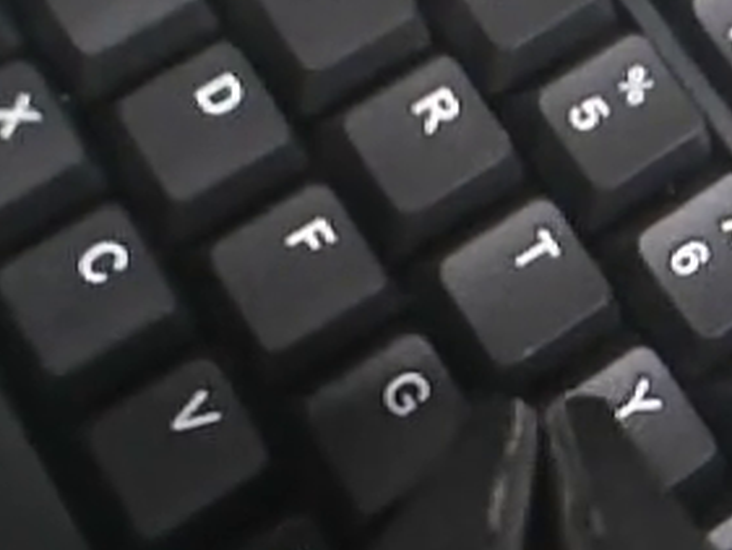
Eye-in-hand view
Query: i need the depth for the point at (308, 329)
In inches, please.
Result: It's roughly 5.3 inches from the lens.
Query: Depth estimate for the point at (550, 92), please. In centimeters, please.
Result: Looks like 13.7 centimeters.
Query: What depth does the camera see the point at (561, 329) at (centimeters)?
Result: The point at (561, 329) sits about 13.2 centimeters away.
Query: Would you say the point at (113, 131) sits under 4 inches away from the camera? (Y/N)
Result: N
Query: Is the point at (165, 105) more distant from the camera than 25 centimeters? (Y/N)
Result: N
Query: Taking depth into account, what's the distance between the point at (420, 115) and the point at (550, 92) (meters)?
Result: Straight line: 0.014 meters.
